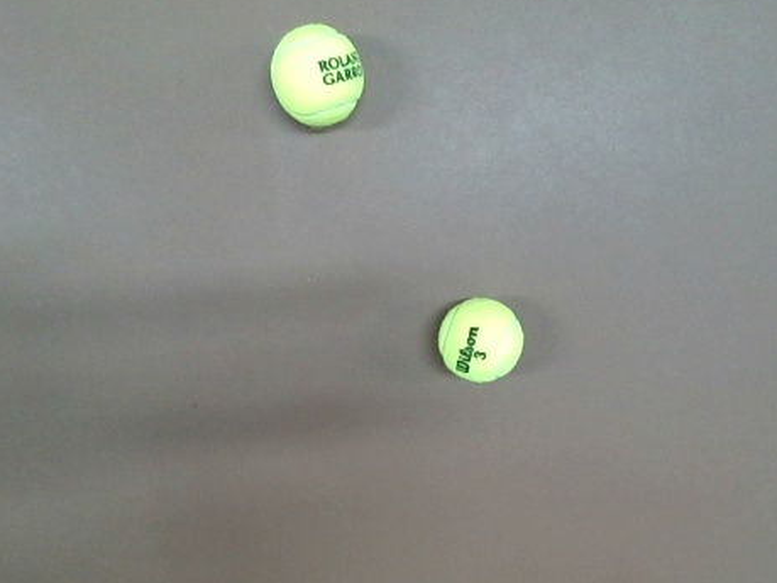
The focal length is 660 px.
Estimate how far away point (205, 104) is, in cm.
52.0
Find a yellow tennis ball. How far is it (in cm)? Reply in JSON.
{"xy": [317, 70], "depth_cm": 45.9}
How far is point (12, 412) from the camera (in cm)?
58.8
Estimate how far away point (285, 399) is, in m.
0.58
